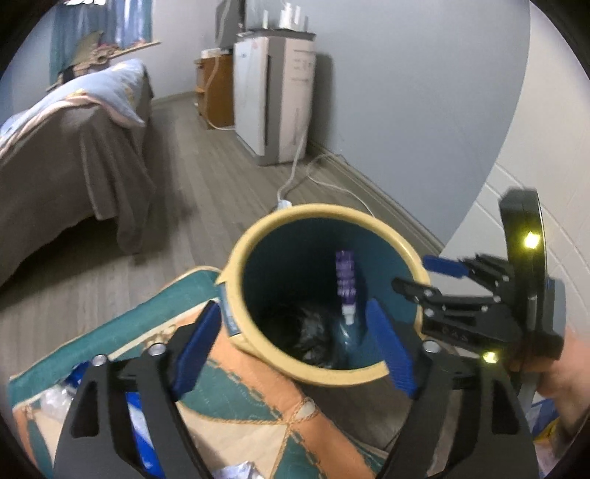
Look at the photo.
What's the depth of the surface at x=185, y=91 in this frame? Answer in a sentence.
From the lens, the surface at x=185, y=91 is about 85.6 inches away.
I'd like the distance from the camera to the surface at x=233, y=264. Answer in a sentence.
The surface at x=233, y=264 has a depth from the camera of 10.0 inches.
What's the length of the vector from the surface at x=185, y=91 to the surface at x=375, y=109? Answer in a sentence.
The vector from the surface at x=185, y=91 to the surface at x=375, y=109 has a length of 107.3 inches.
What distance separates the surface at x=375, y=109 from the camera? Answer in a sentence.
The estimated depth of the surface at x=375, y=109 from the camera is 24.7 inches.
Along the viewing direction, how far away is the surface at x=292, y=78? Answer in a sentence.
The distance from the camera to the surface at x=292, y=78 is 27.7 inches.
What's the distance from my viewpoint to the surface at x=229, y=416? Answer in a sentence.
From the lens, the surface at x=229, y=416 is about 6.4 inches away.
